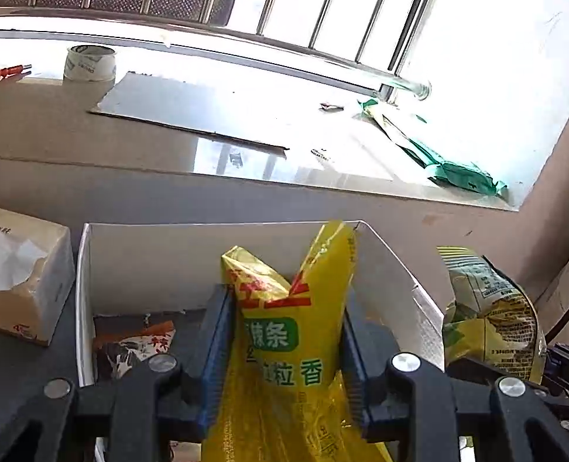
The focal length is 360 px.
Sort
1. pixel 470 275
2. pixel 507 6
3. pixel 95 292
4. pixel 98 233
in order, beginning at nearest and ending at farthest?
pixel 470 275 < pixel 98 233 < pixel 95 292 < pixel 507 6

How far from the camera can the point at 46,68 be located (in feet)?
1.58

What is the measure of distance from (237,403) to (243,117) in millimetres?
488

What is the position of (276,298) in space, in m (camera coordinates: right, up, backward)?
(-0.002, -0.019, -0.099)

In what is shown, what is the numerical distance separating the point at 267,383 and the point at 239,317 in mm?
23

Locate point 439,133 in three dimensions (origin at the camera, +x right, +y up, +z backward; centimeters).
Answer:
(39.3, 24.0, -82.5)

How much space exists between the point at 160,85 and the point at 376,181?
385 millimetres

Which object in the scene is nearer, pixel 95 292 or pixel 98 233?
pixel 98 233

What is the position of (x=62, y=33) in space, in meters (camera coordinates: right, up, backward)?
(-0.523, 0.449, -0.628)

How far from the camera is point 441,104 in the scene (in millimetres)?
836

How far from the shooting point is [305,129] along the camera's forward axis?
581mm

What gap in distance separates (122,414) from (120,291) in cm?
27.8

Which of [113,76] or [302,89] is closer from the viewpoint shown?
[113,76]

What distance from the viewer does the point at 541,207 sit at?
67.1 centimetres

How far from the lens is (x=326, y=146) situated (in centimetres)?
55.1

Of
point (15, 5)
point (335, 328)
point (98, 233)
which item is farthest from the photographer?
point (15, 5)

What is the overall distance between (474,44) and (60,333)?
984mm

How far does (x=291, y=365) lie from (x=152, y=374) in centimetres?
4.1

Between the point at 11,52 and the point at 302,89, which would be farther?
the point at 302,89

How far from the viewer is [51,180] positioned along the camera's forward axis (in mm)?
310

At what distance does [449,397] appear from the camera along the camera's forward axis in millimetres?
66

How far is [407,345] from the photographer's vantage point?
1.108ft

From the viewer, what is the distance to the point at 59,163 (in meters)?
0.31
